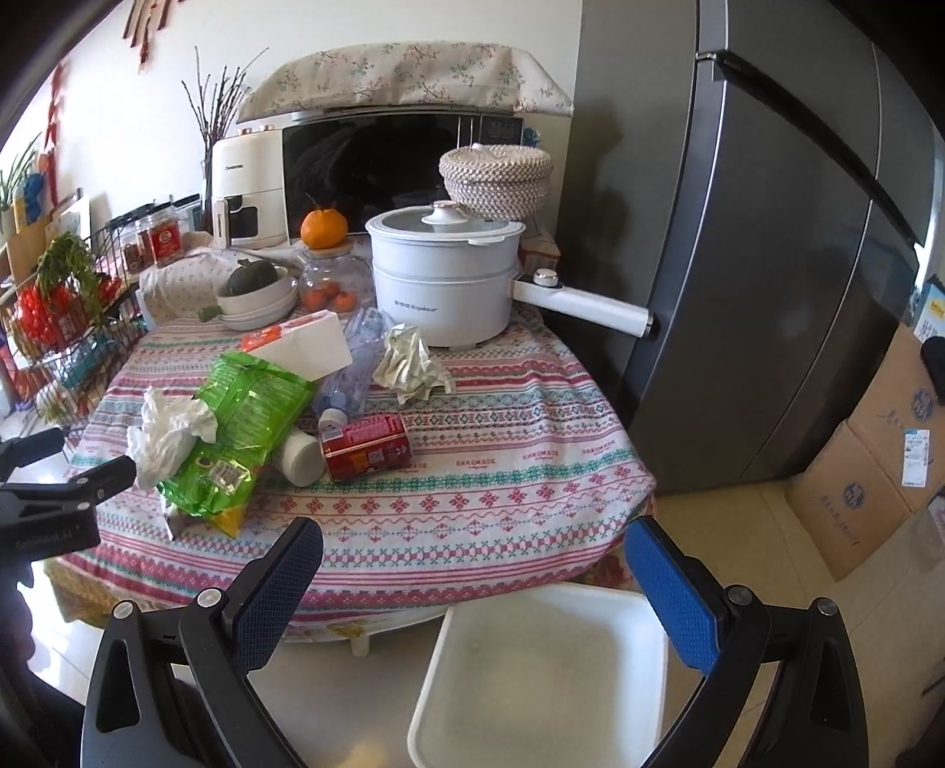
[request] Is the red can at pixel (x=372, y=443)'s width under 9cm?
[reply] yes
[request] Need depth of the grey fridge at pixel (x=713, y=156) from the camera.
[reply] approximately 27.8cm
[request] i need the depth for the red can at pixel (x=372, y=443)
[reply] approximately 31.9cm
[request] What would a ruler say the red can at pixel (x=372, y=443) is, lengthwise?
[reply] approximately 7.9cm
